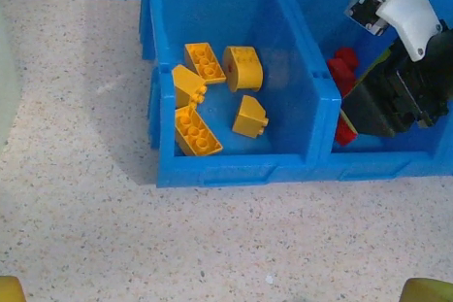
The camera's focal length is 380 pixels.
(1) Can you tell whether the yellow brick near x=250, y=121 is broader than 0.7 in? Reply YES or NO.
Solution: YES.
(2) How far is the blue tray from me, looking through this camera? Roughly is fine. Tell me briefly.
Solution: About 16 in.
